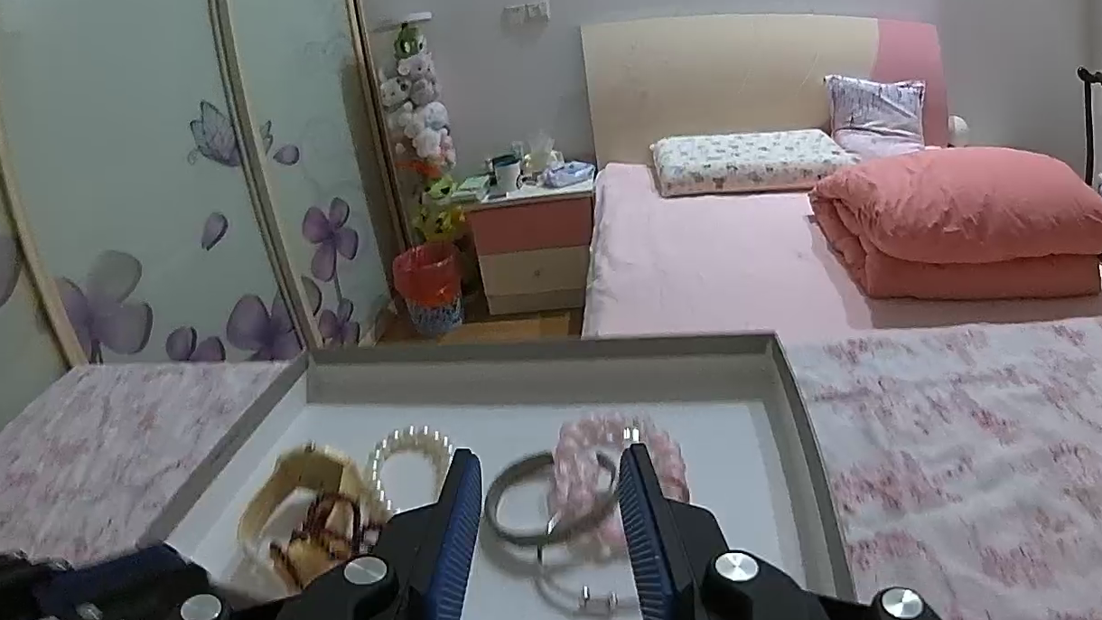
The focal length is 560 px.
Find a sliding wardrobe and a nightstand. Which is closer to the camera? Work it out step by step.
Sliding wardrobe: at (107, 126), depth ~ 87.7 cm
Nightstand: at (534, 235), depth ~ 195.4 cm
Depths: 87.7 < 195.4
Closer to the camera: sliding wardrobe
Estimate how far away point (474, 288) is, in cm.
219.1
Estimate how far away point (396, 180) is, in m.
2.17
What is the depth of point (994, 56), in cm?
162.6
